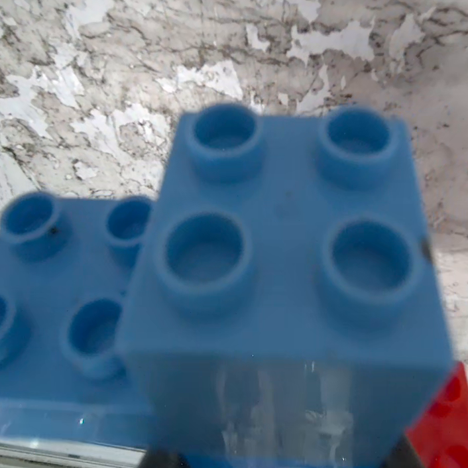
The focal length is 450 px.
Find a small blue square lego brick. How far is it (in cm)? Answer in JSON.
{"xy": [283, 335], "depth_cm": 4.5}
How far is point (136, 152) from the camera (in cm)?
16.8
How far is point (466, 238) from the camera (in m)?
0.181
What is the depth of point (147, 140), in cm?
16.5
